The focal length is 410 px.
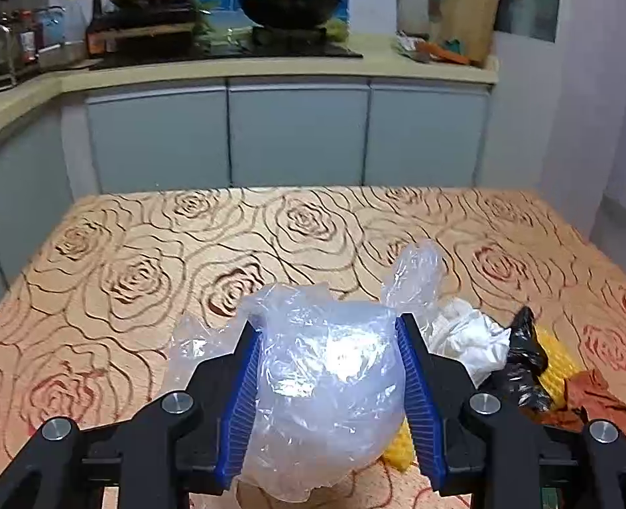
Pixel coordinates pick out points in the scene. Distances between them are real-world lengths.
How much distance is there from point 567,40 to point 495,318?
31.92 inches

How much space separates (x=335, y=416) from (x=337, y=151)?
1.006 m

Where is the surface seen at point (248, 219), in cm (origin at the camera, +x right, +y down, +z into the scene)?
(-7.2, -3.9, 45.1)

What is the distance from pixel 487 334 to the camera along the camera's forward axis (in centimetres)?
20.7

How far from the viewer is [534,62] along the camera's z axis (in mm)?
849

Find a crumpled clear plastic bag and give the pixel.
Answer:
(327,399)

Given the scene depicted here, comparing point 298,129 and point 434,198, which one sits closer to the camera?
point 434,198

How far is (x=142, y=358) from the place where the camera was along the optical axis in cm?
27.6

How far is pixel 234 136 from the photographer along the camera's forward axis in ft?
3.223

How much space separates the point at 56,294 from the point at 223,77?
741 millimetres

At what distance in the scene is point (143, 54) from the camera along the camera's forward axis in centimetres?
98.0

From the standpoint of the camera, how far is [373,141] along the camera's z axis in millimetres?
1067

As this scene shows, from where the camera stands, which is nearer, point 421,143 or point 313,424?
point 313,424

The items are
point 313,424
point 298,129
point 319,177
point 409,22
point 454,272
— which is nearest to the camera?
point 313,424

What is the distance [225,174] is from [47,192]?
1.506 ft

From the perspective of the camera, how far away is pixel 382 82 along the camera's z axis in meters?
0.982

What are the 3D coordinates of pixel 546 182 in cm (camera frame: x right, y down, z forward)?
(61.1, -18.2, 93.5)

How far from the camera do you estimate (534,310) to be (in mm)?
330

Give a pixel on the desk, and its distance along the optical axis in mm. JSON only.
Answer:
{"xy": [115, 290], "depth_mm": 336}
